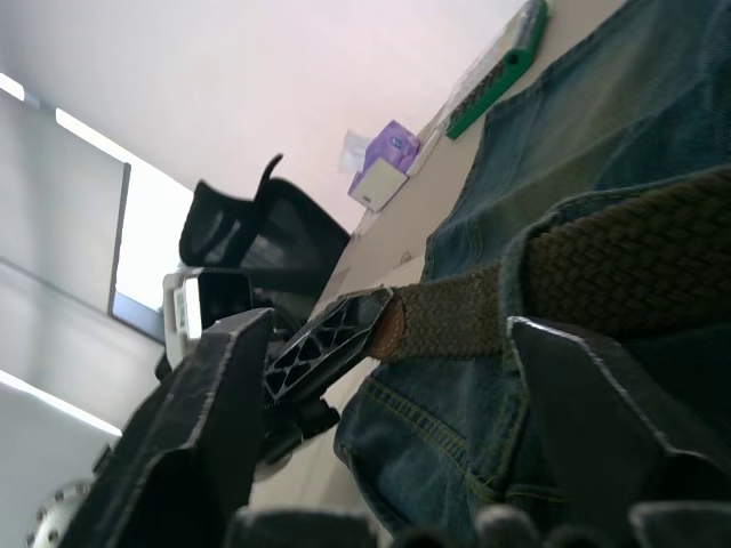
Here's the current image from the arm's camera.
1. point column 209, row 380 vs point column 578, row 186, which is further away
That's point column 578, row 186.
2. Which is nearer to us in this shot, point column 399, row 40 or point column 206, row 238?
point column 399, row 40
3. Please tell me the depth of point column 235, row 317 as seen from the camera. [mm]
Depth: 95mm.
